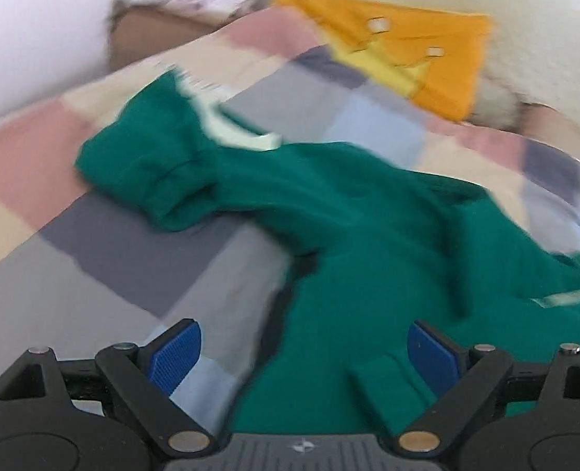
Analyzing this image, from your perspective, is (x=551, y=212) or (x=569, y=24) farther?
(x=569, y=24)

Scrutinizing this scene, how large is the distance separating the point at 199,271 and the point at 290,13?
2.528ft

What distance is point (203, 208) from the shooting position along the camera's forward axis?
1.270 ft

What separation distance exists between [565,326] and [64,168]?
0.578m

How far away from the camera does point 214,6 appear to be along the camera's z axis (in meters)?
0.991

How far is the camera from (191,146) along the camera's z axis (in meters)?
0.377

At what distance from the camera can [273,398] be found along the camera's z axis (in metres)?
0.250

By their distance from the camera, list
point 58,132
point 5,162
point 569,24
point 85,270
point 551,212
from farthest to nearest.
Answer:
1. point 569,24
2. point 551,212
3. point 58,132
4. point 5,162
5. point 85,270

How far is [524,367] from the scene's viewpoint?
8.6 cm

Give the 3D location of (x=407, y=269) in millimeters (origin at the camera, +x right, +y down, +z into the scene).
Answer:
(126, 36, 408)

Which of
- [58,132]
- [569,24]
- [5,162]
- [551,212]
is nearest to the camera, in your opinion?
[5,162]

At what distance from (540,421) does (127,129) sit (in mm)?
418

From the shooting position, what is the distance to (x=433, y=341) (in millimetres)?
118

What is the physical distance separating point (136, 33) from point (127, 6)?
0.326 ft

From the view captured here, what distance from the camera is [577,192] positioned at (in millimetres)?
727

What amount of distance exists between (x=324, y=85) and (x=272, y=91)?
0.142m

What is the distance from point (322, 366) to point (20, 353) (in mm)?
235

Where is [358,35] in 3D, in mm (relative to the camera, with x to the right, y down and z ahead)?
(179, -531, 930)

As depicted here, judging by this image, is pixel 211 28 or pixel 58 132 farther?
pixel 211 28

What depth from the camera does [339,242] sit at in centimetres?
38.5

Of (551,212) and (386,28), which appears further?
(386,28)

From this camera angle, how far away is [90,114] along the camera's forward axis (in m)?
0.487

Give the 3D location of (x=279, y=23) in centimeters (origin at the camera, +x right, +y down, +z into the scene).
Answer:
(-3.0, -51.0, 84.2)
